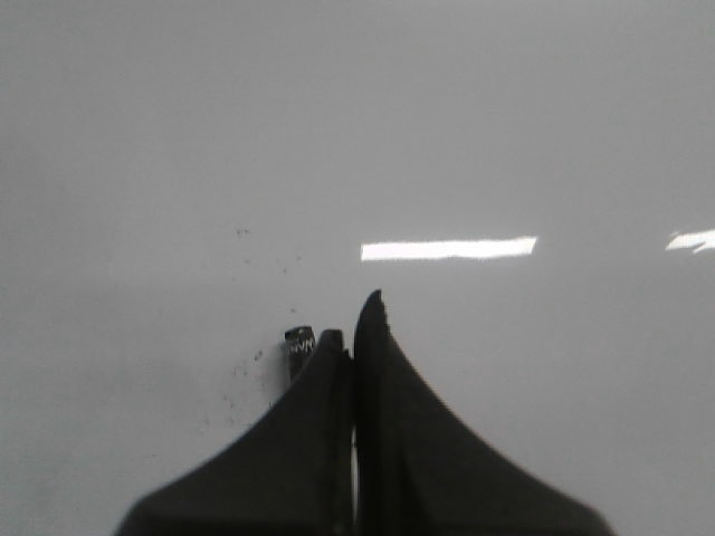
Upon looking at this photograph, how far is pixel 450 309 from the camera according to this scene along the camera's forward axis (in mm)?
411

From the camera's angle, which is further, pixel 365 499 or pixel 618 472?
pixel 618 472

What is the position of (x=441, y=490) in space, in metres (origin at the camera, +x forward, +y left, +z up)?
(0.063, -0.010, -0.028)

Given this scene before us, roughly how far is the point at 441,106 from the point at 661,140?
171mm

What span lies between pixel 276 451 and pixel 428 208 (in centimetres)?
35.1

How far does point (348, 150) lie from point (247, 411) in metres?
0.205

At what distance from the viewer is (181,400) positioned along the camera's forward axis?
396 mm

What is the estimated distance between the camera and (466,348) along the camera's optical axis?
41.0 centimetres

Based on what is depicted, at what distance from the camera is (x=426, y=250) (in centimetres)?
41.1

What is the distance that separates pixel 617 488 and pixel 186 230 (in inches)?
14.64

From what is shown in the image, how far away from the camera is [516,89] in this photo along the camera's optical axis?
0.420 meters

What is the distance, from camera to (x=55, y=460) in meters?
0.389

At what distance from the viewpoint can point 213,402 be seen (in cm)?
39.7

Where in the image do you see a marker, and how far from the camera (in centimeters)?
(296,342), 37.8 centimeters

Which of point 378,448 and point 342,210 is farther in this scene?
point 342,210

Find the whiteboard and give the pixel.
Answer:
[168, 134]

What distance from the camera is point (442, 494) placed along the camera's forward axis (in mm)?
63

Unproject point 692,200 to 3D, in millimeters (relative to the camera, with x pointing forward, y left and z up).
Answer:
(423, -256, 33)
